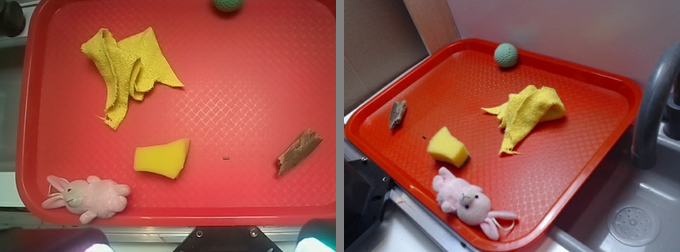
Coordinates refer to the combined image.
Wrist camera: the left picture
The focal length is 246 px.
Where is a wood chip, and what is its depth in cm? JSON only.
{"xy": [299, 151], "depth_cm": 27.3}
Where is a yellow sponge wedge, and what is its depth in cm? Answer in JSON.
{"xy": [163, 158], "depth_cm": 27.2}
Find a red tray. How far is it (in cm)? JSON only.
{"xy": [269, 59], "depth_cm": 29.2}
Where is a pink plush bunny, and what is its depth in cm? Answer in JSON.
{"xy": [87, 195], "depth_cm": 25.7}
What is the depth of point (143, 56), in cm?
28.4
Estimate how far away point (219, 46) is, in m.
0.293
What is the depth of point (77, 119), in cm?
28.7
